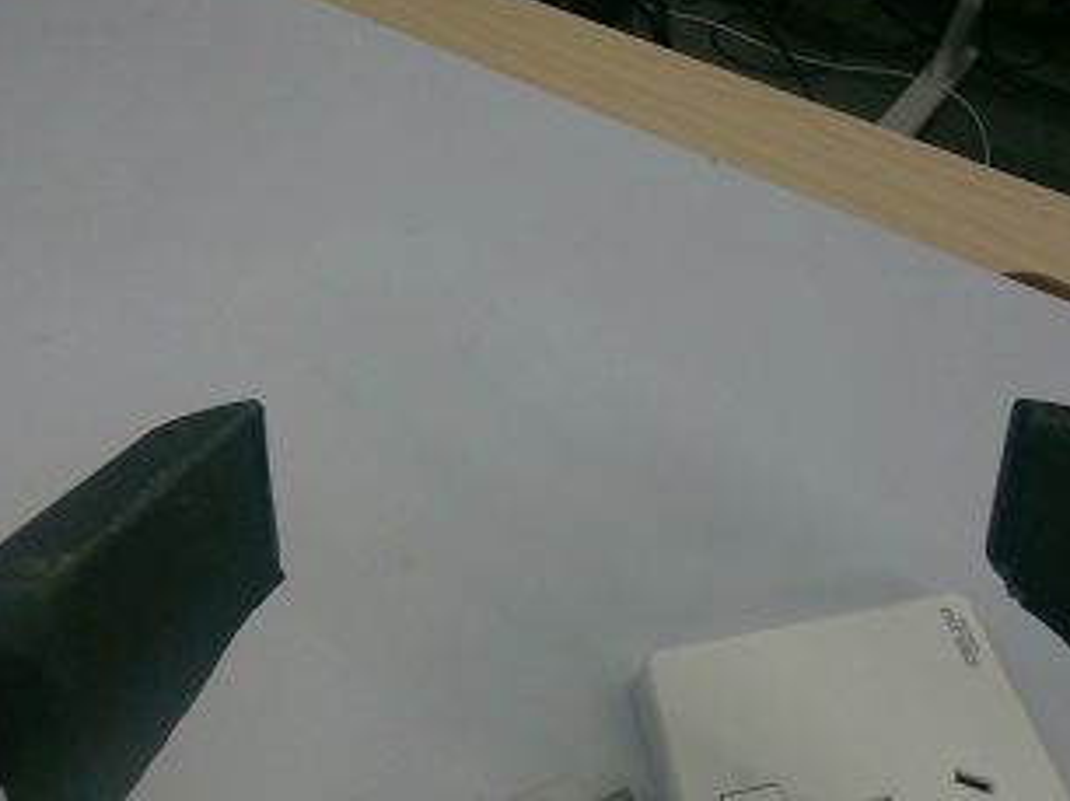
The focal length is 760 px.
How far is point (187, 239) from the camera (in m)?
0.30
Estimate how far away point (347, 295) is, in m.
0.28
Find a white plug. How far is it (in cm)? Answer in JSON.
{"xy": [844, 708], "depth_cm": 17.6}
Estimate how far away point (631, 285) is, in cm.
29.0
